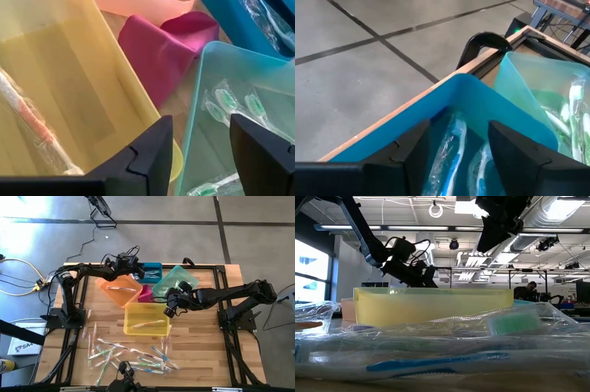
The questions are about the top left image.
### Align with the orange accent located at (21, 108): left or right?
Left.

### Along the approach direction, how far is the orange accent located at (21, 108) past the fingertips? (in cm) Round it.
13 cm.

